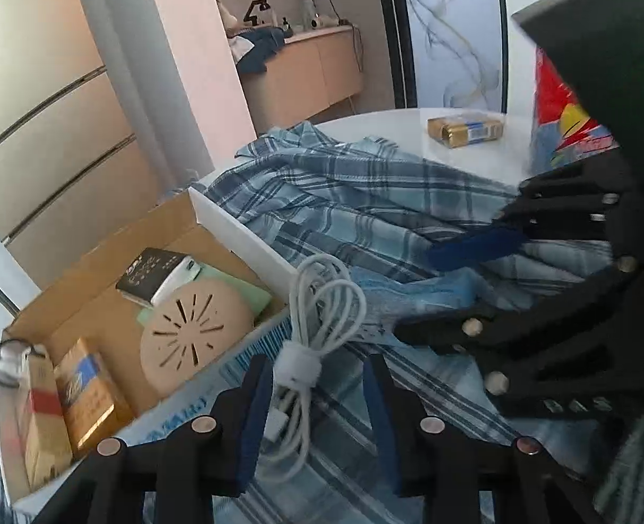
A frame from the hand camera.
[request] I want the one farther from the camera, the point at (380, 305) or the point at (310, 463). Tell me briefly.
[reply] Probably the point at (380, 305).
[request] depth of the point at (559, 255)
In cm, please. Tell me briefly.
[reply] Around 17.5cm.
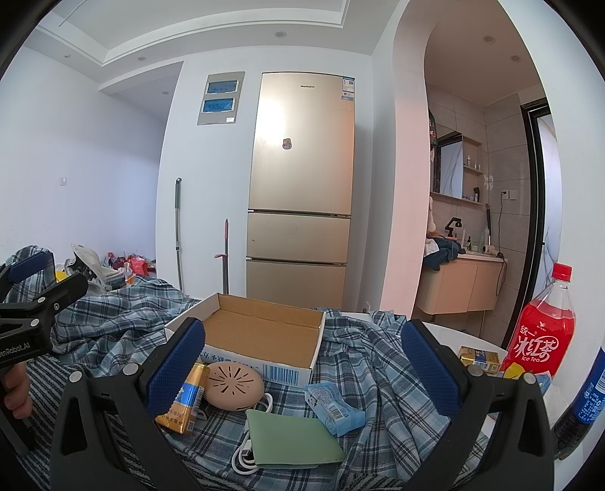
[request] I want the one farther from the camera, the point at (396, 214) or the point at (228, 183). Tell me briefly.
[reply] Probably the point at (228, 183).
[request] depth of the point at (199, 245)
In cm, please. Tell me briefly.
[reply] Around 170.6cm.
